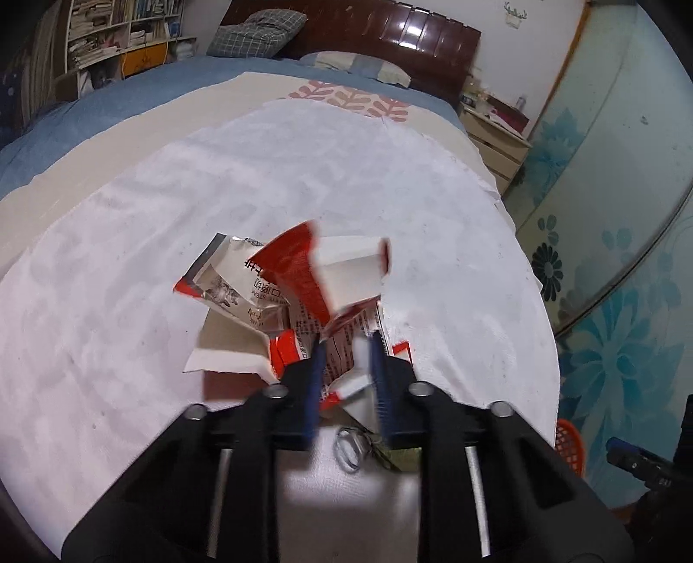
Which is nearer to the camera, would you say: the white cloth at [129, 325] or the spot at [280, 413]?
The spot at [280, 413]

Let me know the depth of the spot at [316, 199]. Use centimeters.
28.6 cm

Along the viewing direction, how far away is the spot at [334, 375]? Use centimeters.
11.8 cm

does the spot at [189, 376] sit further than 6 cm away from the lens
Yes

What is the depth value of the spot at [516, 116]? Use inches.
50.0 in

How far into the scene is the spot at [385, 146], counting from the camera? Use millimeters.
442 mm

